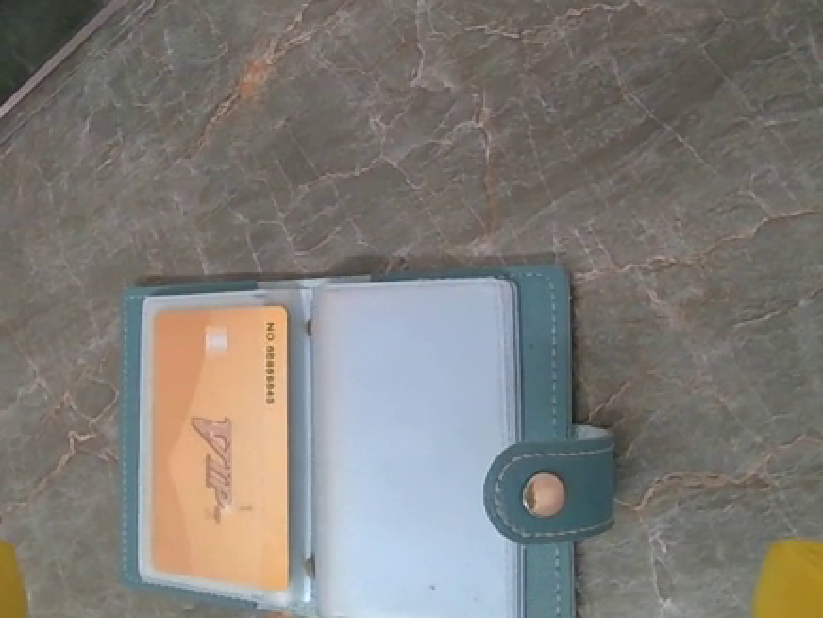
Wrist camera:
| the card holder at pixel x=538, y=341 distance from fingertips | 11 centimetres. |
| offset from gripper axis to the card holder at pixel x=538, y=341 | Right 4 centimetres, then down 2 centimetres. |
